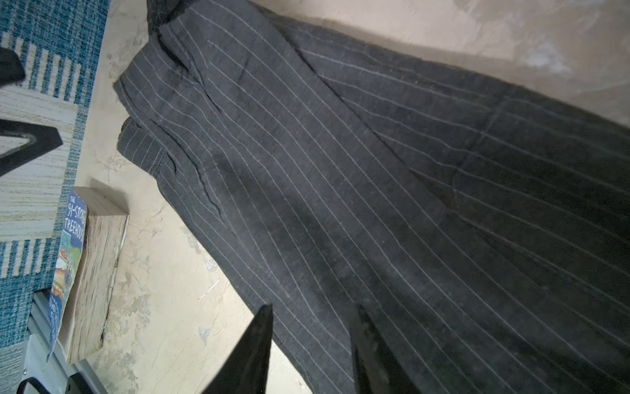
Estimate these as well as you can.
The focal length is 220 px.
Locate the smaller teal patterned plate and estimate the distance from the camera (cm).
Not found.
